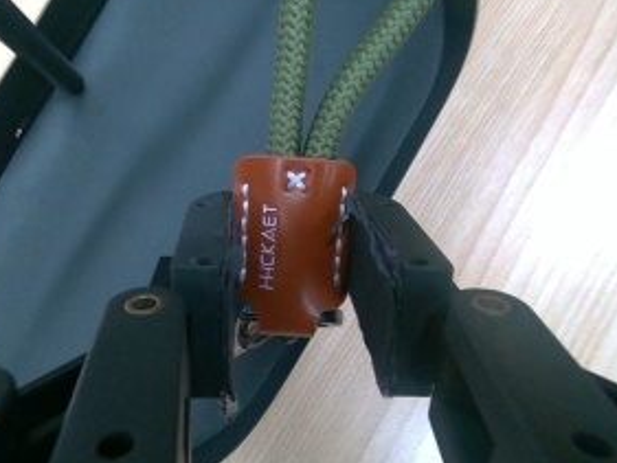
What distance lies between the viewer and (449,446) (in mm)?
78

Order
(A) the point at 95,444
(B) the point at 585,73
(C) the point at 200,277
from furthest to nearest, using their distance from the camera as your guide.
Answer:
(B) the point at 585,73
(C) the point at 200,277
(A) the point at 95,444

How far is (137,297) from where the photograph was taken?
0.248ft

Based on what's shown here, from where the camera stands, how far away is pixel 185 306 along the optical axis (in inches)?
3.11

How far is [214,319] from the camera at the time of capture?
8.0 centimetres

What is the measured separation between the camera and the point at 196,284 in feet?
0.257

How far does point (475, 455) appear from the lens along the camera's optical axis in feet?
0.230

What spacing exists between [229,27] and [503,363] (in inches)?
7.65

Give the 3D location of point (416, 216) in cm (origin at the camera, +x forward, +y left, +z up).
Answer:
(22.4, -4.8, 0.7)

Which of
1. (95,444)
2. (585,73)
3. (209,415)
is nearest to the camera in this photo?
(95,444)

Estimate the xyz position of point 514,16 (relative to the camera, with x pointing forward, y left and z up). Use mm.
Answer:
(231, -94, 99)

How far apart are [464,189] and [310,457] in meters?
0.142

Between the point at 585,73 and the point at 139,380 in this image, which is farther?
the point at 585,73

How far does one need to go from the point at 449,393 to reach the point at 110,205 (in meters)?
0.174

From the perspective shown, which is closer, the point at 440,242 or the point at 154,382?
the point at 154,382

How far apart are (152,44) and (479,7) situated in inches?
5.93

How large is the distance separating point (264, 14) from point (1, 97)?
117 mm

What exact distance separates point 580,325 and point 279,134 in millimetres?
196

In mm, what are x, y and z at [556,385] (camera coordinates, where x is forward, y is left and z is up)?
(63, -31, -20)

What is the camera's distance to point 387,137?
22.2cm

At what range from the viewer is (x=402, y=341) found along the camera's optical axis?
0.272ft

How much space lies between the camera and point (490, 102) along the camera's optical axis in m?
0.229
